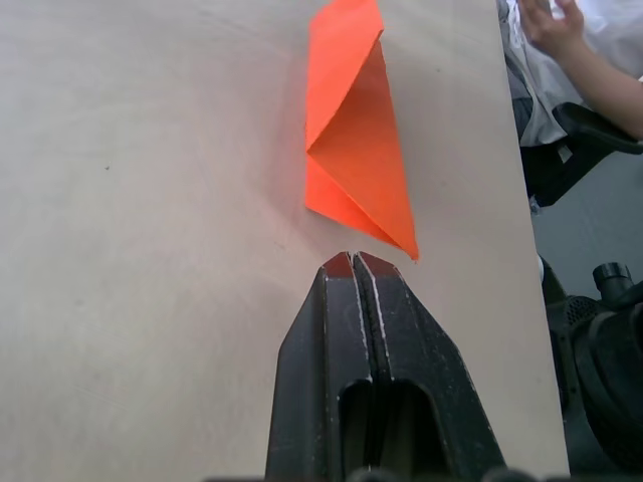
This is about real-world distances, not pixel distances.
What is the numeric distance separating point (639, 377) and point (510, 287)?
0.17m

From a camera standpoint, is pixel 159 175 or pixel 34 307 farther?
pixel 159 175

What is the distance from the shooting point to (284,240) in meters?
0.14

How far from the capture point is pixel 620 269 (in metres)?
0.61

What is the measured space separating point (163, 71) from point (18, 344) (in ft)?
0.41

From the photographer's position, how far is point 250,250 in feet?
0.44

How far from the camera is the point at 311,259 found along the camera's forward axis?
0.14 meters

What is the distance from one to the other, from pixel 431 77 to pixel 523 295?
0.526 feet

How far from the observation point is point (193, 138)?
0.514 ft

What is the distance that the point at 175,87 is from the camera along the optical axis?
17.0cm

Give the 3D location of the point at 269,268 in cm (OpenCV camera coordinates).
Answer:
(-1.7, 1.0, 13.3)

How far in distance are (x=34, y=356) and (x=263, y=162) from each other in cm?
10.1

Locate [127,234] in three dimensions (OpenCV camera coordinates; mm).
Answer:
(-61, -1, 124)

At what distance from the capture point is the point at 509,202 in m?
0.21

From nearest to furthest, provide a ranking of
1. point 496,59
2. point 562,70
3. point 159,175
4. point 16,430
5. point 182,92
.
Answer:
point 16,430 < point 159,175 < point 182,92 < point 496,59 < point 562,70

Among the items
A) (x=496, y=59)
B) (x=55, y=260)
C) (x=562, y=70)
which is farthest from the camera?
(x=562, y=70)

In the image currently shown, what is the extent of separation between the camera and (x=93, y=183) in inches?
5.13

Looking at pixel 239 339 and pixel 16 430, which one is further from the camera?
pixel 239 339

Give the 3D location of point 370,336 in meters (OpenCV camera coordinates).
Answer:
(0.008, 0.016, 0.064)

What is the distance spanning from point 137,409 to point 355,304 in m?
0.07

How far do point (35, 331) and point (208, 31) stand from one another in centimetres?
16.7

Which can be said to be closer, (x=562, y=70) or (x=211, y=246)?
(x=211, y=246)

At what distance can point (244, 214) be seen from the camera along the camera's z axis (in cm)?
14.3
